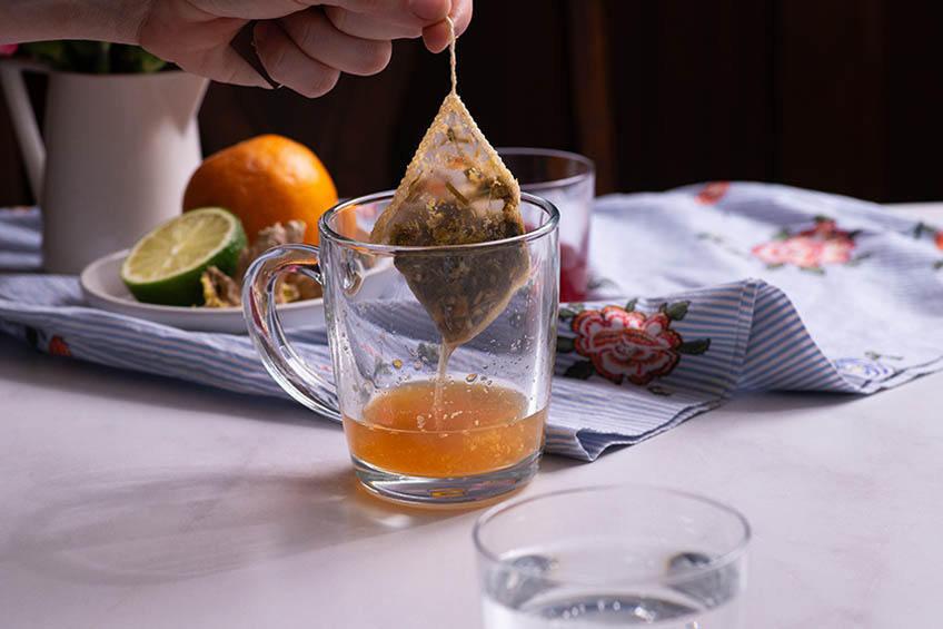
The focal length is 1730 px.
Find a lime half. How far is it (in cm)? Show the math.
Pixel: (182, 256)
Endpoints: (129, 290), (240, 222)
Apparent size = √((240 - 129)² + (290 - 222)²) = 130 px
Actual size ≈ 6.2 cm
Distance = focal length · actual size / apparent size = 1730 · 6.2 / 130 = 82.5 cm
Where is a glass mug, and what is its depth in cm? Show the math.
Pixel: (405, 355)
Endpoints: (280, 246), (541, 449)
Apparent size = √((541 - 280)² + (449 - 246)²) = 331 px
Actual size ≈ 11.9 cm
Distance = focal length · actual size / apparent size = 1730 · 11.9 / 331 = 62.2 cm
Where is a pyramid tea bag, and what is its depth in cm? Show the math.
Pixel: (457, 216)
Endpoints: (453, 31), (464, 341)
Apparent size = √((464 - 453)² + (341 - 31)²) = 310 px
Actual size ≈ 11.1 cm
Distance = focal length · actual size / apparent size = 1730 · 11.1 / 310 = 61.9 cm
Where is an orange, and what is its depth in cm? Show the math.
Pixel: (265, 185)
Endpoints: (190, 178), (336, 190)
Apparent size = √((336 - 190)² + (190 - 178)²) = 146 px
Actual size ≈ 7.2 cm
Distance = focal length · actual size / apparent size = 1730 · 7.2 / 146 = 85.3 cm
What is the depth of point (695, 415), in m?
0.69
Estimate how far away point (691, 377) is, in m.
0.71
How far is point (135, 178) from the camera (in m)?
0.90
